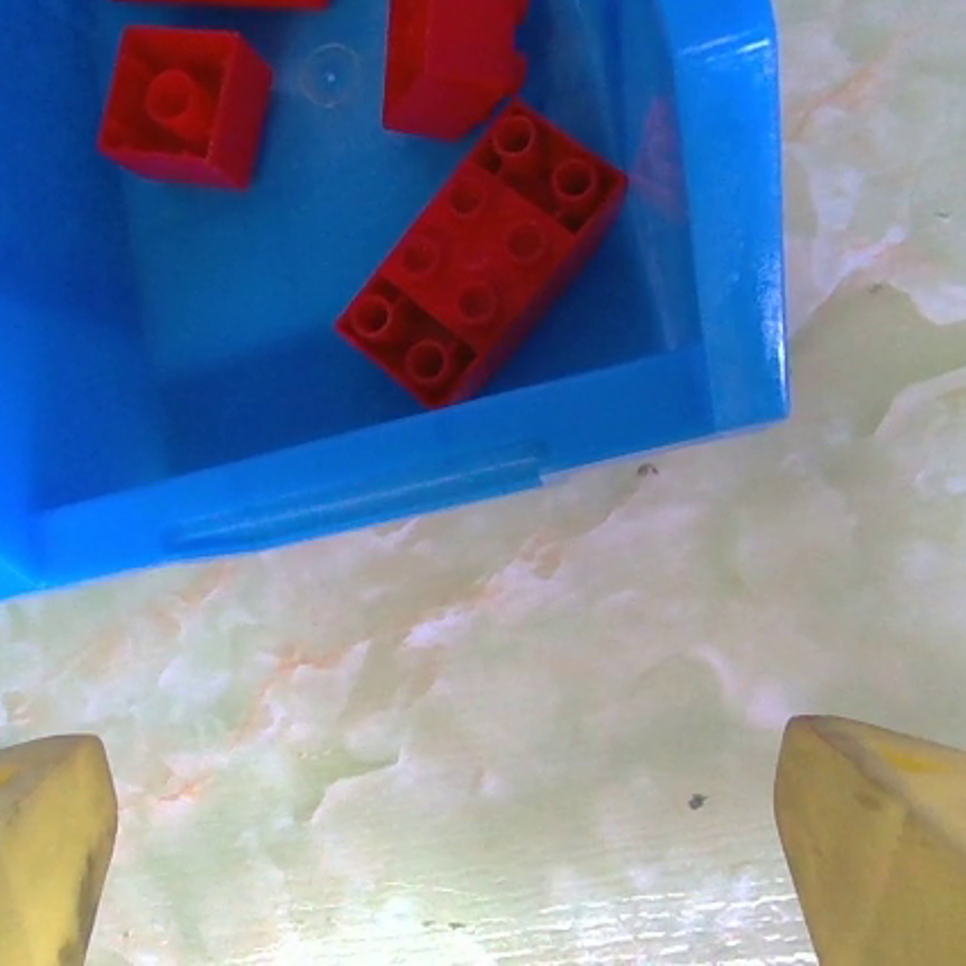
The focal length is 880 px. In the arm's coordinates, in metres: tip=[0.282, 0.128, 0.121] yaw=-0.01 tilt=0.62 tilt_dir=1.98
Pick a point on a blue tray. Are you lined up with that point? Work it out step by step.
Blue tray: pixel (5, 365)
Where the gripper would land if lowered vertically: (578, 642)
Gap right in the image ≈ -0.104 m
Gap up in the image ≈ 0.061 m
Image right, in the arm's axes = (cos(yaw), sin(yaw)) = (cos(-0.01), sin(-0.01)) = (1.000, -0.010)
Image up, in the arm's axes = (-sin(yaw), cos(yaw)) = (0.010, 1.000)
Move = gap right * image right + gap up * image up = -0.104 * (1.000, -0.010) + 0.061 * (0.010, 1.000) = (-0.103, 0.062) m
New position = tip + move = (0.282, 0.128) + (-0.103, 0.062) = (0.179, 0.190) m
Length of the move = sqrt((-0.103)^2 + 0.062^2) = 0.120 m
Lined up (within 0.02 m)? 0.120 >= 0.02, so no
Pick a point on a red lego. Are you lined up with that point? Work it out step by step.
Red lego: pixel (528, 207)
Where the gripper would land if lowered vertically: (578, 642)
Gap right in the image ≈ -0.004 m
Gap up in the image ≈ 0.093 m
Image right, in the arm's axes = (cos(yaw), sin(yaw)) = (cos(-0.01), sin(-0.01)) = (1.000, -0.010)
Image up, in the arm's axes = (-sin(yaw), cos(yaw)) = (0.010, 1.000)
Move = gap right * image right + gap up * image up = -0.004 * (1.000, -0.010) + 0.093 * (0.010, 1.000) = (-0.003, 0.093) m
New position = tip + move = (0.282, 0.128) + (-0.003, 0.093) = (0.279, 0.221) m
Length of the move = sqrt((-0.003)^2 + 0.093^2) = 0.093 m
Lined up (within 0.02 m)? 0.093 >= 0.02, so no
